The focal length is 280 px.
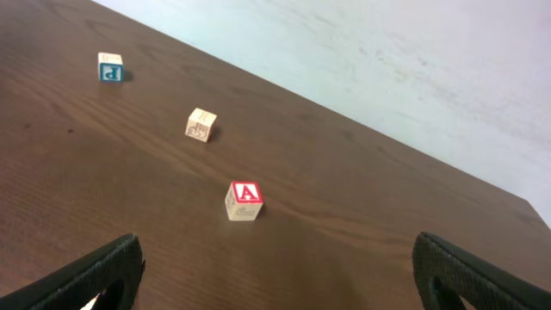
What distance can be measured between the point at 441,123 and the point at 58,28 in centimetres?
74.9

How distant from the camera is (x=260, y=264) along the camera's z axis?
27.0cm

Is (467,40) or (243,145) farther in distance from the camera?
(467,40)

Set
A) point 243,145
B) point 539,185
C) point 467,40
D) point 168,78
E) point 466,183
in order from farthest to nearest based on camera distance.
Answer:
point 539,185
point 466,183
point 467,40
point 168,78
point 243,145

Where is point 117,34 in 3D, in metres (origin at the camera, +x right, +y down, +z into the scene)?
(-0.293, -0.226, 0.523)

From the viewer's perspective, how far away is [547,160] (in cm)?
59.5

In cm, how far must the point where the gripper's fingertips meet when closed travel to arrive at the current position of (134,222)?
20.8

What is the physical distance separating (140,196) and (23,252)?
0.10m

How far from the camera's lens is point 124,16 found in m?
0.60

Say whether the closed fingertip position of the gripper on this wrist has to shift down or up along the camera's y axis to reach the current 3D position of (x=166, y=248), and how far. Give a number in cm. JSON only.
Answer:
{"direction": "down", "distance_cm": 5.0}

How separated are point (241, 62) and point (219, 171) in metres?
0.35

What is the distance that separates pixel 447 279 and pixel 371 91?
0.57m

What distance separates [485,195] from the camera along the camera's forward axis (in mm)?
572

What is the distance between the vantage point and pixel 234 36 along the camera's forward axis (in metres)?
0.59

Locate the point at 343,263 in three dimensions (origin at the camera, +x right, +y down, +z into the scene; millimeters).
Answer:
(77, 121, 307)

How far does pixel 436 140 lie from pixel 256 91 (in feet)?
1.35

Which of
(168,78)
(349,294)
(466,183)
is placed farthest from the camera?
(466,183)

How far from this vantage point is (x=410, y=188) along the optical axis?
482 mm

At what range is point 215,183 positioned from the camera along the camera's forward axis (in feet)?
1.08

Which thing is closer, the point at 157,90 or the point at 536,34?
the point at 157,90

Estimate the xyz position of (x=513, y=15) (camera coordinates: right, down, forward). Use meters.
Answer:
(0.422, -0.243, 0.486)

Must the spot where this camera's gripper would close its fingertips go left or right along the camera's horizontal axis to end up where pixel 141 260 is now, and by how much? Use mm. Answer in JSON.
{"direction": "left", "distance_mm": 47}

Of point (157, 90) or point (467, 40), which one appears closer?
point (157, 90)

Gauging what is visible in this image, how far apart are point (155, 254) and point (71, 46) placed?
38.7cm

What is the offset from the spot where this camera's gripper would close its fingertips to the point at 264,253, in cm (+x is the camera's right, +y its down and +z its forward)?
(-0.8, 6.6, 18.7)

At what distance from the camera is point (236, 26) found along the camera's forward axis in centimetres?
57.7

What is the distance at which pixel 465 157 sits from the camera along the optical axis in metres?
0.62
